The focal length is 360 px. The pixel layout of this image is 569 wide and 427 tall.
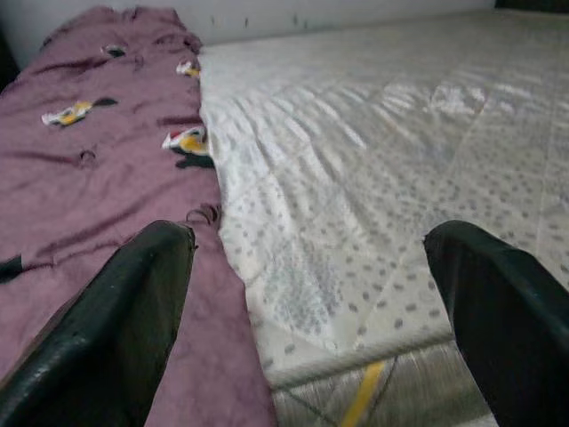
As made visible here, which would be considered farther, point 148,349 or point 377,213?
point 377,213

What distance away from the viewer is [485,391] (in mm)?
78

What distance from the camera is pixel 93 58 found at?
38.16 inches

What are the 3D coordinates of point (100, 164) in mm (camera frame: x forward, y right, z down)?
(479, -244, -60)

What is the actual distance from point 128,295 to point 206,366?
0.587 feet

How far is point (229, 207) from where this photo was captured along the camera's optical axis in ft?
1.32

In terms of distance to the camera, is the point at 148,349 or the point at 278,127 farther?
the point at 278,127

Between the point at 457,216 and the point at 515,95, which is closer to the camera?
the point at 457,216

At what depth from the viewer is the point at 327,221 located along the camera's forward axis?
36.5 cm

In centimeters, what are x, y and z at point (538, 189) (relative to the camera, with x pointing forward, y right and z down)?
(38.1, 26.7, -2.0)

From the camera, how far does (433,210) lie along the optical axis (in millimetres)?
367

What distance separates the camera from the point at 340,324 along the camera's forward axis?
0.26 metres

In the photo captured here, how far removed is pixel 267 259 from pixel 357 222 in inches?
3.93

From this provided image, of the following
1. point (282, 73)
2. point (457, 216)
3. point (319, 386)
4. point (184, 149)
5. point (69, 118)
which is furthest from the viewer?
point (282, 73)

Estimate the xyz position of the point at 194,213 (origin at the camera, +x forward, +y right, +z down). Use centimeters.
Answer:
(36.1, -9.0, 0.5)

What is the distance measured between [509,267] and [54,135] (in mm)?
698

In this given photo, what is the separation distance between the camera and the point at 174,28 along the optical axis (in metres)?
1.16

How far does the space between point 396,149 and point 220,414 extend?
0.39 meters

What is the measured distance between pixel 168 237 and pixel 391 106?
2.027 ft

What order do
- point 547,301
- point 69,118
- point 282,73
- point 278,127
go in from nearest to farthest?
point 547,301, point 278,127, point 69,118, point 282,73

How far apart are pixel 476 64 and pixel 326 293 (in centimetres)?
77.3

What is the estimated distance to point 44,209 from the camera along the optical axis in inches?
15.75

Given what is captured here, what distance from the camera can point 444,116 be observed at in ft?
1.90
